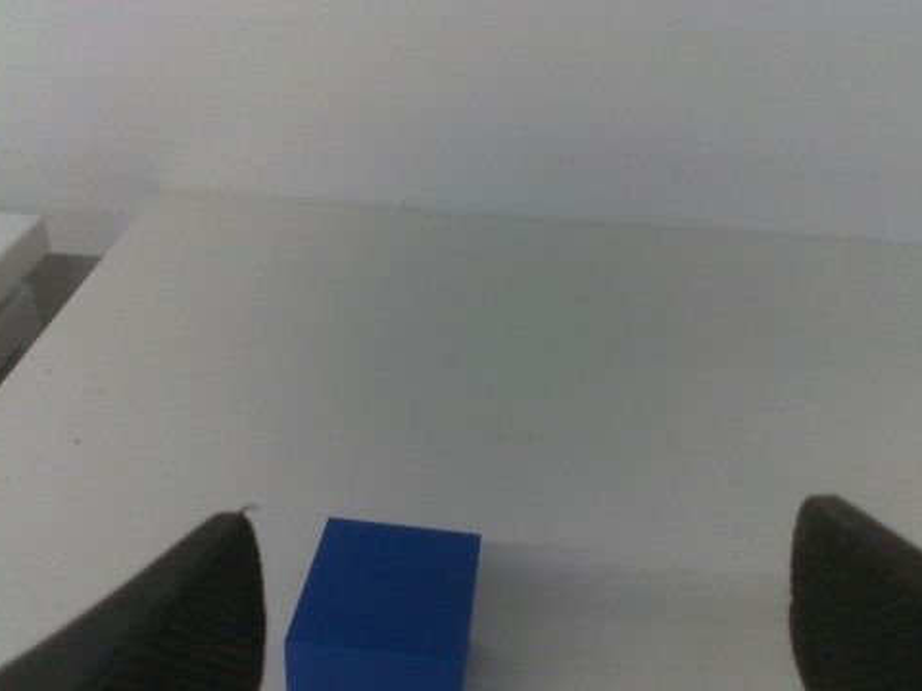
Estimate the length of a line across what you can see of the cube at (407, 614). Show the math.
Actual size ≈ 5.1 cm
Opposite edges: (299, 602), (471, 622)
Size in the image = √((471 − 299)² + (622 − 602)²) = 173 px
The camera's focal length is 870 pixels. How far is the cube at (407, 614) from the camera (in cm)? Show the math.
Depth = focal length × actual size ÷ size in the image = 870 × 5.1 ÷ 173 = 25.6 cm
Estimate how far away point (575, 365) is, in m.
0.46
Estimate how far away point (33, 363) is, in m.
0.43
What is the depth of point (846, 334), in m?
0.52
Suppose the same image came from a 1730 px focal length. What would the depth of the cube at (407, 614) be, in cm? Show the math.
Depth = focal length × actual size ÷ size in the image = 1730 × 5.1 ÷ 173 = 51.0 cm
